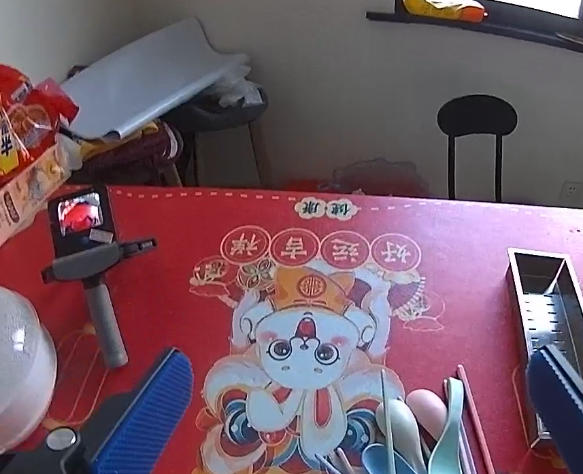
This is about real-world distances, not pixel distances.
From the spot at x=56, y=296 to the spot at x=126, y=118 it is 47.4 cm.
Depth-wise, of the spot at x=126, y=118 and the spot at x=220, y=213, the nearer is the spot at x=220, y=213.
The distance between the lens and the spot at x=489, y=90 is 121.0 cm.
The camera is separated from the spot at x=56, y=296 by 55.0 cm.
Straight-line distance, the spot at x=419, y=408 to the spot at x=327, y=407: 9.5 cm.
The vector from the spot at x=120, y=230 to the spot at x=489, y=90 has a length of 117.8 cm.
